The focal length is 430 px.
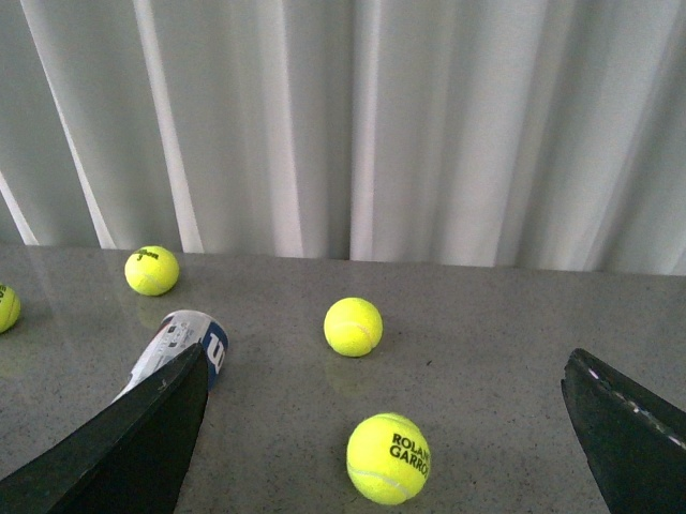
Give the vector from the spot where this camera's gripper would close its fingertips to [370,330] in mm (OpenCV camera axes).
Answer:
(22, 52, 369)

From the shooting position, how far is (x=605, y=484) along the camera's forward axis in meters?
0.09

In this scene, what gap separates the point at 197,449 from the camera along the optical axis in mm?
387

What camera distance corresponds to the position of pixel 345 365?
483 mm

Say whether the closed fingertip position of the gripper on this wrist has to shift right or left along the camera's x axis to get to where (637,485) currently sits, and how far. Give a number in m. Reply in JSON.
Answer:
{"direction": "right", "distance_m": 0.046}

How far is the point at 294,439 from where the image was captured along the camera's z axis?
0.40m

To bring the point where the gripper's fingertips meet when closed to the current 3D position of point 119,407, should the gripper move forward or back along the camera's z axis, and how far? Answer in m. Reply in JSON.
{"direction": "back", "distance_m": 0.024}

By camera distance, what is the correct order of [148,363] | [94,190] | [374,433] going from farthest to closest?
[94,190]
[148,363]
[374,433]

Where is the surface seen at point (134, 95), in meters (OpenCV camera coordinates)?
(-0.295, -0.235, 0.597)

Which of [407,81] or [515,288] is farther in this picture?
[515,288]

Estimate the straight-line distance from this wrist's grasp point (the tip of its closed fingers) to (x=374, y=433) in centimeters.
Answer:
25.7

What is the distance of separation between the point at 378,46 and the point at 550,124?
0.27 m

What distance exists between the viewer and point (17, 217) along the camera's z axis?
2.251ft

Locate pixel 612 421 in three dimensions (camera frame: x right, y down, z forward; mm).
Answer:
(53, 31, 82)

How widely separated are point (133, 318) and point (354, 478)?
0.37m

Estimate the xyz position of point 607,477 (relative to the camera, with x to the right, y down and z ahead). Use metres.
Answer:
(0.053, 0.043, 0.085)

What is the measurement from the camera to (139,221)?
70.6 cm

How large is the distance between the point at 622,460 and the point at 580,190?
2.055 ft

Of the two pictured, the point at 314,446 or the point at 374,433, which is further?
the point at 314,446

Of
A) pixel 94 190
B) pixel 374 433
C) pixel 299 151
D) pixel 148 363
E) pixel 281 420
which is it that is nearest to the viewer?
pixel 374 433

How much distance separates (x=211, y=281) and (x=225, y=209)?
0.395ft

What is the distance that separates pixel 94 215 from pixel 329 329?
0.46 metres

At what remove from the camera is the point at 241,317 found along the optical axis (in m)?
0.56

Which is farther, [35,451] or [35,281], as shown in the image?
[35,281]

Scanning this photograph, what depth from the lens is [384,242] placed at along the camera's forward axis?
26.60 inches

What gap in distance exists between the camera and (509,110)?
21.56 inches

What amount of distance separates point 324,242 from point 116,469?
2.084 ft
